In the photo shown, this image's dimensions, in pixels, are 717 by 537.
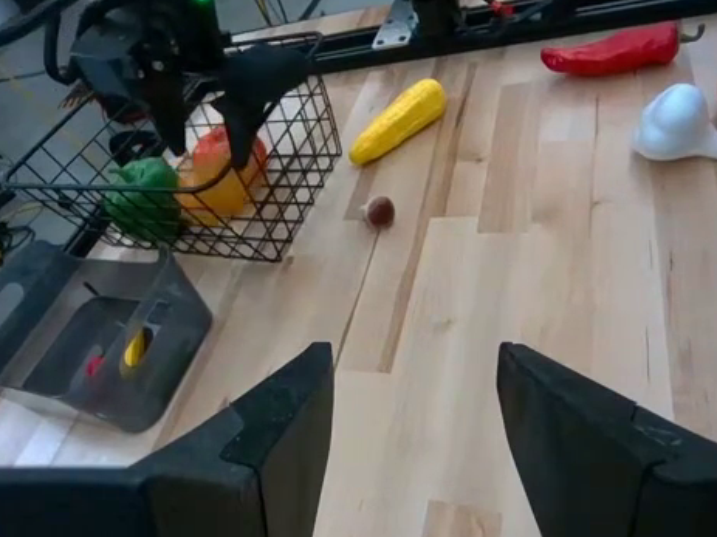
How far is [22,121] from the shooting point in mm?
3096

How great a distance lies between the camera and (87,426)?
42.1cm

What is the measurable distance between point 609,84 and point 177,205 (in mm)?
449

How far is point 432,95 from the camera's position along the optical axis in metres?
0.519

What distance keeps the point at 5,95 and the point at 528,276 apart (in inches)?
164.81

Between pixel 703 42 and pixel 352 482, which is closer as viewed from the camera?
pixel 352 482

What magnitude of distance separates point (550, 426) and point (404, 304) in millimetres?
317

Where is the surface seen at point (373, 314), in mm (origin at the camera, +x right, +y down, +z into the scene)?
(13, 37, 400)

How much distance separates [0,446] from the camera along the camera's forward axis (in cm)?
43.8

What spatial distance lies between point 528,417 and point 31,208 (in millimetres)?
2986

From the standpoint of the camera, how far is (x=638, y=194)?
1.280 feet

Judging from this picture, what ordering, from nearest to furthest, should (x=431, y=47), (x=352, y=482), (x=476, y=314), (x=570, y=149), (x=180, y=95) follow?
1. (x=352, y=482)
2. (x=476, y=314)
3. (x=180, y=95)
4. (x=570, y=149)
5. (x=431, y=47)

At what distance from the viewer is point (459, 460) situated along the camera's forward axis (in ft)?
1.003

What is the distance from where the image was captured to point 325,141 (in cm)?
57.3

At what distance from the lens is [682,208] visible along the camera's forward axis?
369 millimetres

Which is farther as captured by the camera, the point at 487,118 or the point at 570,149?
the point at 487,118

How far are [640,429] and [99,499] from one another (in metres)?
0.064

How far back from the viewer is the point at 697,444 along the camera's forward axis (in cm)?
6.2

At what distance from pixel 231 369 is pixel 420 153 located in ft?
0.912

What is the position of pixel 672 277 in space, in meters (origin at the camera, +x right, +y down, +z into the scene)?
(0.216, 0.006, 0.336)

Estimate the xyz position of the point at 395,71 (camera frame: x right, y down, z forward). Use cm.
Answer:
(4.7, -24.8, 63.2)

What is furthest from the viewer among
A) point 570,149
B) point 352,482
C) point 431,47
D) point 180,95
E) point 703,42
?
point 431,47

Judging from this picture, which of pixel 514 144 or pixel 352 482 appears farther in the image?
pixel 514 144
